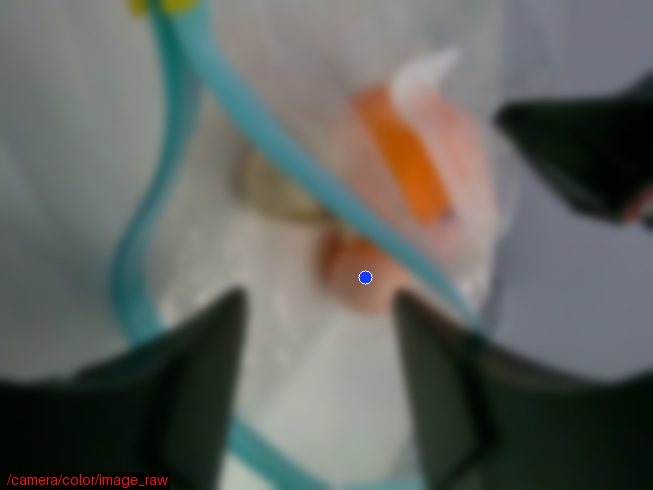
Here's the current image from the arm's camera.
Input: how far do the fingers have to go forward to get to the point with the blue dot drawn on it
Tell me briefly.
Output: Still 4.9cm.
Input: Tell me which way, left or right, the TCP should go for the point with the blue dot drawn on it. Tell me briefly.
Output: My answer: right.
